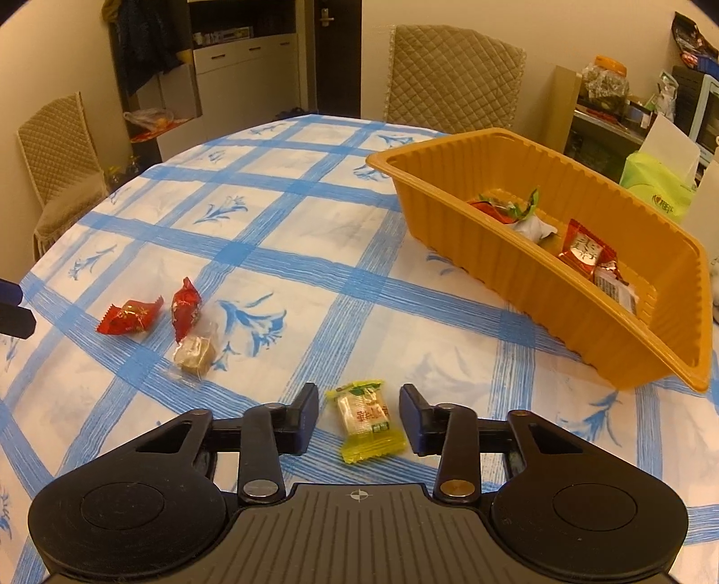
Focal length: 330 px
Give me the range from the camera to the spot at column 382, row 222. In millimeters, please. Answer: 288 mm
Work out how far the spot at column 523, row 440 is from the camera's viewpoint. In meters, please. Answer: 0.071 m
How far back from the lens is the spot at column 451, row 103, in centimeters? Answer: 90.0 cm
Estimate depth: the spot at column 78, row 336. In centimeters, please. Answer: 19.8 cm
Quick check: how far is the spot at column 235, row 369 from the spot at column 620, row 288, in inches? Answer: 11.3 in
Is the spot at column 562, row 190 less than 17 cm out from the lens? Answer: Nope
